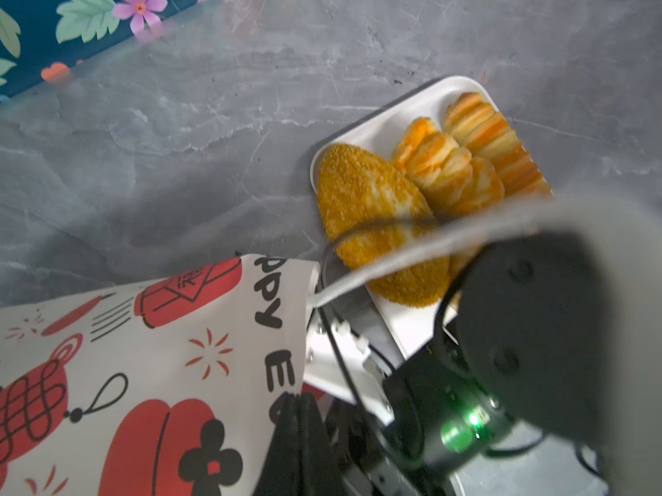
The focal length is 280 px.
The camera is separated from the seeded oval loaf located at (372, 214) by 237mm.
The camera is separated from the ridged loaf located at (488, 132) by 304mm.
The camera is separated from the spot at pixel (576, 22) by 376mm.
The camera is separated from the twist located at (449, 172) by 278mm.
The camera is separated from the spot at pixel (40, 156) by 285mm.
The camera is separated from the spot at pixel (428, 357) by 166mm.
